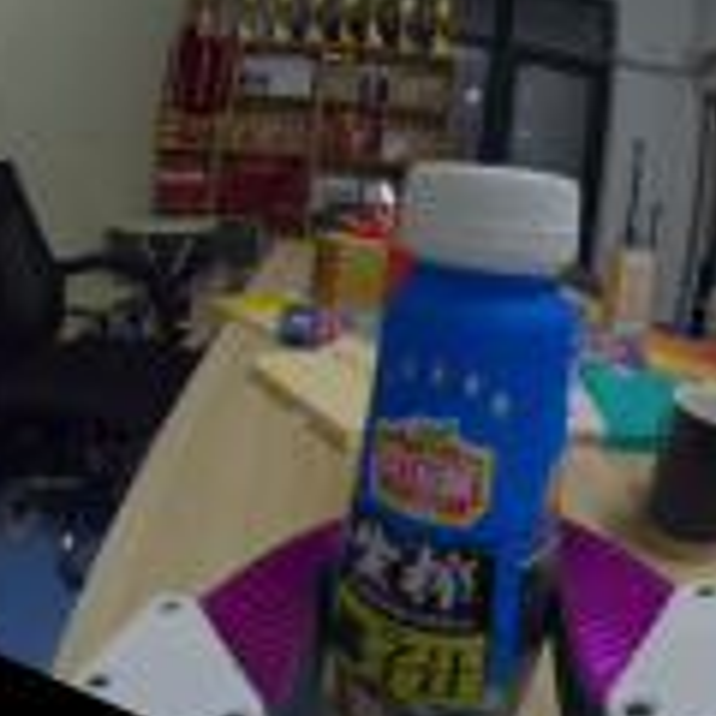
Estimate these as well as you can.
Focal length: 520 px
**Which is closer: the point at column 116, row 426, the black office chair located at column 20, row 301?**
point at column 116, row 426

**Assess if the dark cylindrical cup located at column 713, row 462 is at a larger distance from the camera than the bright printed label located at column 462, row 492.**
Yes.

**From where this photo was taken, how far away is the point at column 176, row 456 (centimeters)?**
37.8

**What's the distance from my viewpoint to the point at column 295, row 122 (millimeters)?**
3136

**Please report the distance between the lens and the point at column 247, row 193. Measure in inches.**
123.0

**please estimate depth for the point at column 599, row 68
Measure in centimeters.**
320.5

